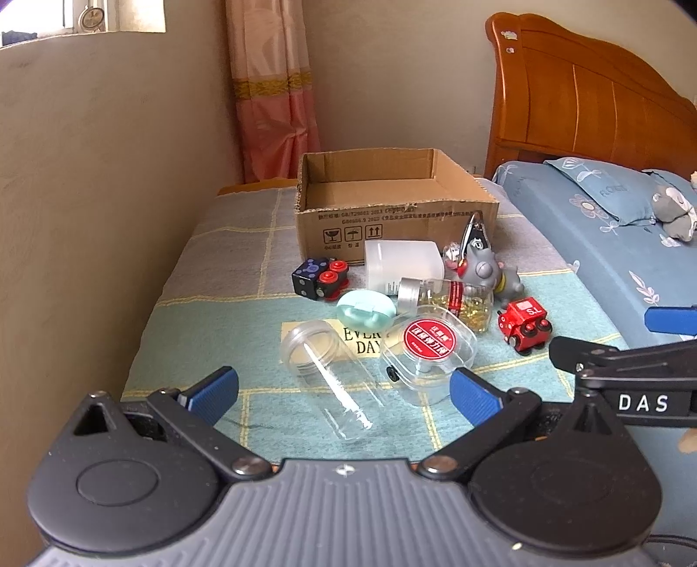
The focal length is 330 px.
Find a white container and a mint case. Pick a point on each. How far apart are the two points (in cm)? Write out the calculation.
White container: pixel (403, 264), depth ≈ 33.3 cm
Mint case: pixel (366, 312), depth ≈ 30.9 cm
Gap across the image ≈ 6.3 cm
Depth gap = 33.3 − 30.9 = 2.4 cm
Total distance = √(gap across the image² + depth gap²) = √(6.3² + 2.4²) = 6.7 cm
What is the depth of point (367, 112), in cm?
110.4
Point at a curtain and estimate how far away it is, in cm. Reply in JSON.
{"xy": [275, 96], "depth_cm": 75.5}
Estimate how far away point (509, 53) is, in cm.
81.5
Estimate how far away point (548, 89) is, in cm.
86.0
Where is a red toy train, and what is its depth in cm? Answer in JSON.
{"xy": [525, 325], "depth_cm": 27.8}
